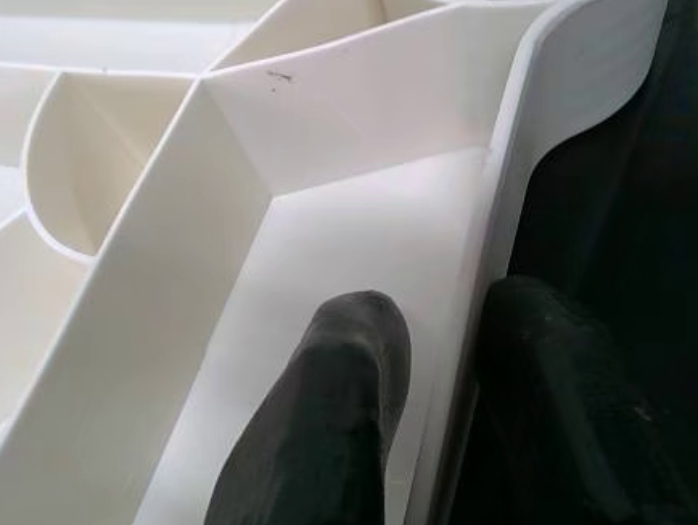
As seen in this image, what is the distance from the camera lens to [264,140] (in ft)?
0.413

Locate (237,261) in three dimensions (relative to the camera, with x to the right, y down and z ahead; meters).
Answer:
(-0.022, 0.000, 0.129)

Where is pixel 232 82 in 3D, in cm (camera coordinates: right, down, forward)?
(-2.1, -3.2, 11.9)

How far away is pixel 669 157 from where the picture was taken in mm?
121

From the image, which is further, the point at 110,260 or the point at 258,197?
the point at 258,197

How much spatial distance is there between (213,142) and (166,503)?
64 mm

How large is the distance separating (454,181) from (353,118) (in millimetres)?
21

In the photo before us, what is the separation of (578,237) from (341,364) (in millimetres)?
64

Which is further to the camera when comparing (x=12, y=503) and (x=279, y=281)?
(x=279, y=281)

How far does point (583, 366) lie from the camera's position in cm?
6.7

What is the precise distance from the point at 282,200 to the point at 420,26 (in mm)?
50

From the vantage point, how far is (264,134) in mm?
125

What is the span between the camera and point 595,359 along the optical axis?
69mm

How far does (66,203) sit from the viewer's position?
0.126 meters

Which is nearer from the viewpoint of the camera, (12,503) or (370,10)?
(12,503)

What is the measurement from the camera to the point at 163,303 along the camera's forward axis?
4.42 inches

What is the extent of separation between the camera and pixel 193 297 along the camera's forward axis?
12.0cm

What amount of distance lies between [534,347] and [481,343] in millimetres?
22

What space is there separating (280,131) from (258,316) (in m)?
0.035

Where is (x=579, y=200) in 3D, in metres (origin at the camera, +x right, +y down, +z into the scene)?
(0.043, -0.012, 0.120)

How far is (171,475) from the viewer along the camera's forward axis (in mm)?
115
